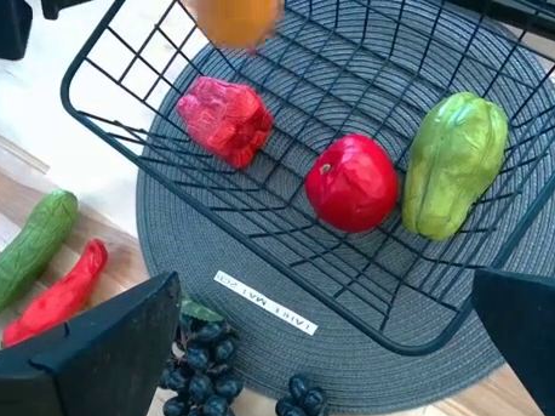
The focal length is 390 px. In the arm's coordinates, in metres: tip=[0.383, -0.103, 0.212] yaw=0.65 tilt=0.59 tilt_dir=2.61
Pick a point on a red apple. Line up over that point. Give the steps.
Red apple: pixel (350, 183)
Where the gripper would land: (374, 289)
Offset right in the image ≈ -0.009 m
Offset up in the image ≈ 0.071 m
Image right, in the arm's axes = (cos(yaw), sin(yaw)) = (cos(0.65), sin(0.65)) = (0.796, 0.605)
Image up, in the arm's axes = (-sin(yaw), cos(yaw)) = (-0.605, 0.796)
Move = offset right * image right + offset up * image up = -0.009 * (0.796, 0.605) + 0.071 * (-0.605, 0.796) = (-0.050, 0.051) m
New position = tip + move = (0.383, -0.103) + (-0.050, 0.051) = (0.333, -0.052) m
Length of the move = sqrt((-0.050)^2 + 0.051^2) = 0.071 m
Lined up to begin with (within 0.02 m)? 0.071 >= 0.02, so no
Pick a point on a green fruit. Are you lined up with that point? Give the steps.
Green fruit: pixel (458, 146)
Where the gripper would land: (374, 289)
Offset right in the image ≈ 0.061 m
Offset up in the image ≈ 0.092 m
Image right, in the arm's axes = (cos(yaw), sin(yaw)) = (cos(0.65), sin(0.65)) = (0.796, 0.605)
Image up, in the arm's axes = (-sin(yaw), cos(yaw)) = (-0.605, 0.796)
Move = offset right * image right + offset up * image up = 0.061 * (0.796, 0.605) + 0.092 * (-0.605, 0.796) = (-0.007, 0.110) m
New position = tip + move = (0.383, -0.103) + (-0.007, 0.110) = (0.376, 0.007) m
Length of the move = sqrt((-0.007)^2 + 0.110^2) = 0.110 m
Lined up (within 0.02 m)? 0.110 >= 0.02, so no
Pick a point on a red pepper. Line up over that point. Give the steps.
Red pepper: pixel (221, 109)
Where the gripper would land: (374, 289)
Offset right in the image ≈ -0.109 m
Offset up in the image ≈ 0.138 m
Image right, in the arm's axes = (cos(yaw), sin(yaw)) = (cos(0.65), sin(0.65)) = (0.796, 0.605)
Image up, in the arm's axes = (-sin(yaw), cos(yaw)) = (-0.605, 0.796)
Move = offset right * image right + offset up * image up = -0.109 * (0.796, 0.605) + 0.138 * (-0.605, 0.796) = (-0.170, 0.044) m
New position = tip + move = (0.383, -0.103) + (-0.170, 0.044) = (0.213, -0.059) m
Length of the move = sqrt((-0.170)^2 + 0.044^2) = 0.176 m
Lined up to begin with (within 0.02 m)? 0.176 >= 0.02, so no
